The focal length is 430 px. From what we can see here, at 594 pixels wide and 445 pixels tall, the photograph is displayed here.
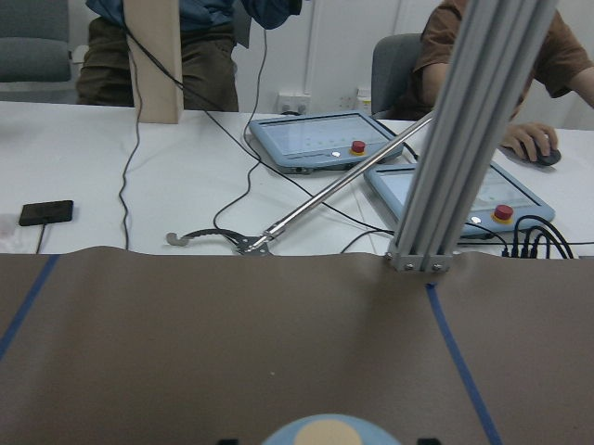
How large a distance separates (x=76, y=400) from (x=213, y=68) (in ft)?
3.289

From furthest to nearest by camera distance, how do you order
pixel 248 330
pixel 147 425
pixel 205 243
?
pixel 205 243 > pixel 248 330 > pixel 147 425

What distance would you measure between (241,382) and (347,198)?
0.483 metres

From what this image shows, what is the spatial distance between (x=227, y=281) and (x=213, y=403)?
0.135 metres

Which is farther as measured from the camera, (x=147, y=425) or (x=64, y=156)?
(x=64, y=156)

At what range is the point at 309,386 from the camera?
0.351 m

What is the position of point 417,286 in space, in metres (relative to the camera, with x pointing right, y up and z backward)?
(0.126, -0.065, -0.454)

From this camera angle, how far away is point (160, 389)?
337mm

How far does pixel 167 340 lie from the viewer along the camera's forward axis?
0.375m

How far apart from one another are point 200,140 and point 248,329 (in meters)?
0.613

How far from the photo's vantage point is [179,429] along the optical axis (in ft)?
1.027

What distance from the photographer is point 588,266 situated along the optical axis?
0.512 metres

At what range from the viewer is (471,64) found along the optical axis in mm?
349

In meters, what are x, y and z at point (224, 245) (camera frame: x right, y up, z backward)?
(-0.108, -0.031, -0.640)

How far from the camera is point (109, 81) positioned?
3.520 ft

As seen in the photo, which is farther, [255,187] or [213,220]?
[255,187]

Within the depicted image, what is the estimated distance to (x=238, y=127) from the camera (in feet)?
3.243

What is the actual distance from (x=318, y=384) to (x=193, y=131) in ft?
2.388

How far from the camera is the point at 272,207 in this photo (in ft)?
2.428

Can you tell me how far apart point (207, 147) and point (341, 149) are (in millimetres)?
276

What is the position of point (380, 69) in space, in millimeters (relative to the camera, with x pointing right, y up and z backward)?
(252, 471, -1305)

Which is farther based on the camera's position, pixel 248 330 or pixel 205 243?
pixel 205 243

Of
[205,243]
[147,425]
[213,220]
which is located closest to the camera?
[147,425]
